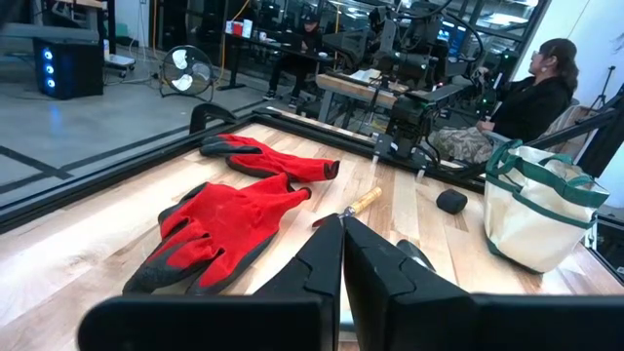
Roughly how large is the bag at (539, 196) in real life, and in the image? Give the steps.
Physical size ~ 16.6 cm
Edges: (511, 259), (559, 154)
Apparent size = sqrt((559 - 511)**2 + (259 - 154)**2) = 115 px
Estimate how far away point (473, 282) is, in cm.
39.1
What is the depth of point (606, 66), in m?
2.710
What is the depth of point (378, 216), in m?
0.483
